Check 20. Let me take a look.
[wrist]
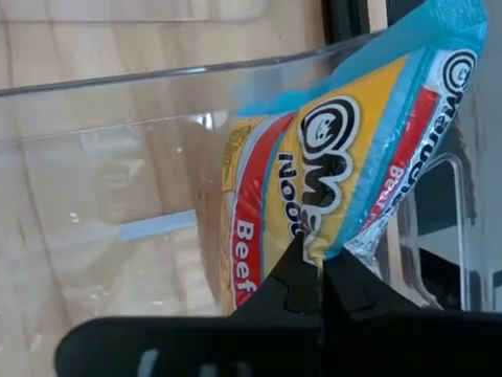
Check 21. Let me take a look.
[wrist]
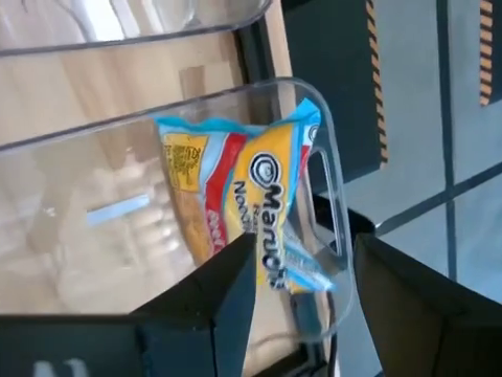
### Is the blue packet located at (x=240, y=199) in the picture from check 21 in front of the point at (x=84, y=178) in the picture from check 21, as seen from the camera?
yes

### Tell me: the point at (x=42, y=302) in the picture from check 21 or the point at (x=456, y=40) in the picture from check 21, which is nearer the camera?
the point at (x=42, y=302) in the picture from check 21

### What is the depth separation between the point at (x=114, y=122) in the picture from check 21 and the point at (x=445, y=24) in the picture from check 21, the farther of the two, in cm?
~115.1 centimeters

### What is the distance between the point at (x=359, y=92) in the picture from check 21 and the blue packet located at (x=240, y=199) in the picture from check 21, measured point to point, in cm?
~115.4 centimeters

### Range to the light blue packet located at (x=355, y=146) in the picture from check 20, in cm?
~8.6 centimeters

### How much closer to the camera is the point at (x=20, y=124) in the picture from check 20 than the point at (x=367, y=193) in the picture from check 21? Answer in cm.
122.4 centimeters

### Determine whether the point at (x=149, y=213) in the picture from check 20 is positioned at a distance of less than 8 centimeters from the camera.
no

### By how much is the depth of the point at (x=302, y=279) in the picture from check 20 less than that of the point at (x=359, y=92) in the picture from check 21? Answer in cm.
115.4 centimeters

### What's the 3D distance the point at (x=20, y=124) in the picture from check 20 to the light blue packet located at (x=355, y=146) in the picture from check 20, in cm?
~17.0 centimeters

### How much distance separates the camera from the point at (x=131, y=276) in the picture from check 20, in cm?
~19.8 centimeters

